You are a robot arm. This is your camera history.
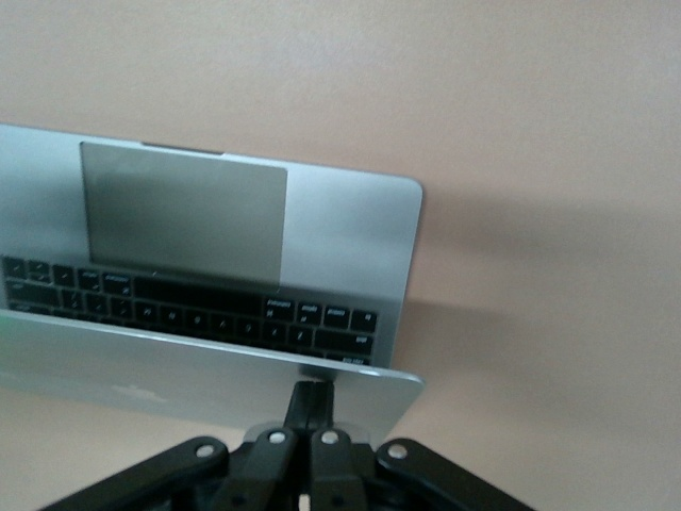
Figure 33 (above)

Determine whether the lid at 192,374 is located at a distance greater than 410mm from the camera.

no

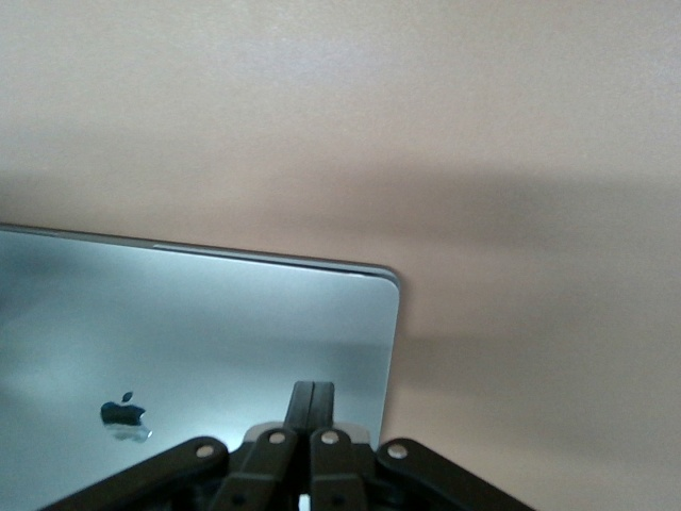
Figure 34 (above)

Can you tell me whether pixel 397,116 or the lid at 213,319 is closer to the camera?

Pixel 397,116 is nearer.

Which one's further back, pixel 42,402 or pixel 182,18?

pixel 42,402

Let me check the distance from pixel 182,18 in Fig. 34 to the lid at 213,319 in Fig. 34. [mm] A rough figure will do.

Looks like 144mm.

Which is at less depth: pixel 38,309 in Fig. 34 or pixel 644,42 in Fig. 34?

Pixel 644,42 in Fig. 34 is in front.

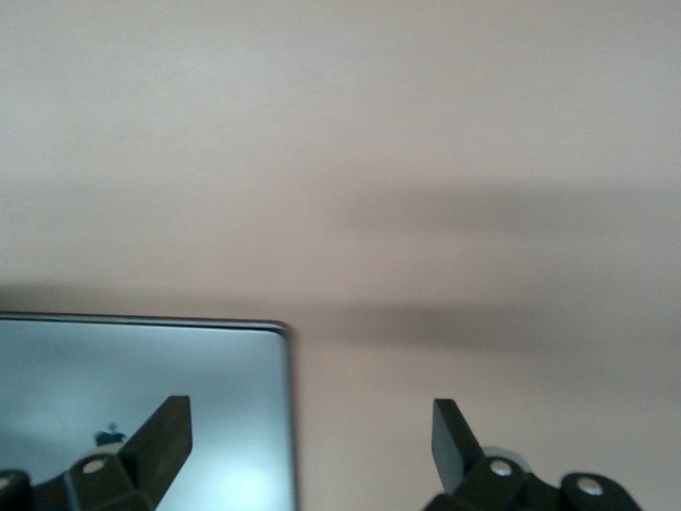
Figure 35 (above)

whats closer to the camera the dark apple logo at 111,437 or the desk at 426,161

Looks like the desk.

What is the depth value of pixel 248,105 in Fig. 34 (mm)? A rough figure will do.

The camera is 190mm from pixel 248,105 in Fig. 34.

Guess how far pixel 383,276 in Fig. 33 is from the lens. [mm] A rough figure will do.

Looks like 272mm.

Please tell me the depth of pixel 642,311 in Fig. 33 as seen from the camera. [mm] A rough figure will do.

Looks like 273mm.

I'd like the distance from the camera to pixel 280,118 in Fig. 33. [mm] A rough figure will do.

It's roughly 253mm from the lens.

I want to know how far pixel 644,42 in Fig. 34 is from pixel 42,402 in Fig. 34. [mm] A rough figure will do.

Approximately 363mm.

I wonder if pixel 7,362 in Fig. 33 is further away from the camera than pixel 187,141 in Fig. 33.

no

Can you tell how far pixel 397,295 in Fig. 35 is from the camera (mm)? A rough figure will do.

I'd estimate 295mm.

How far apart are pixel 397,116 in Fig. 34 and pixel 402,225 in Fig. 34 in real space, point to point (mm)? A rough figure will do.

Straight line: 50mm.

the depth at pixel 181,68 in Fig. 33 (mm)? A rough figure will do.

Depth: 249mm.

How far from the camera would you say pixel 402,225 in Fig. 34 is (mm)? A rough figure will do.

Depth: 201mm.

